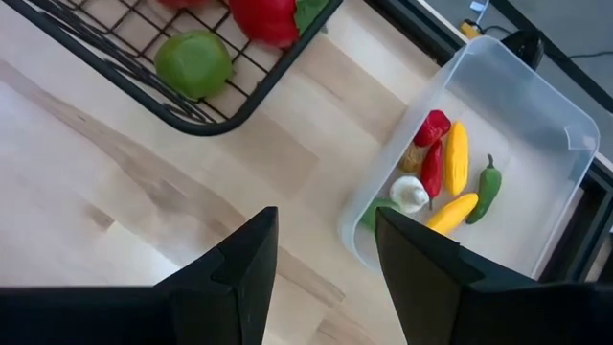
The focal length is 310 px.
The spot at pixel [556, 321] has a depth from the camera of 4.2 cm.
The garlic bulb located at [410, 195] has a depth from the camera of 24.8 cm.
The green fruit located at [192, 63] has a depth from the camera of 20.8 cm.
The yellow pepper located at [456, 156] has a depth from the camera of 26.4 cm.
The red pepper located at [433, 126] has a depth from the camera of 25.4 cm.
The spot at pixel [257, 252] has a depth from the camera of 7.3 cm.
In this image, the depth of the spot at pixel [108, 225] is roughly 22.5 cm.
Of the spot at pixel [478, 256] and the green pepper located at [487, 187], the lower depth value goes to the spot at pixel [478, 256].
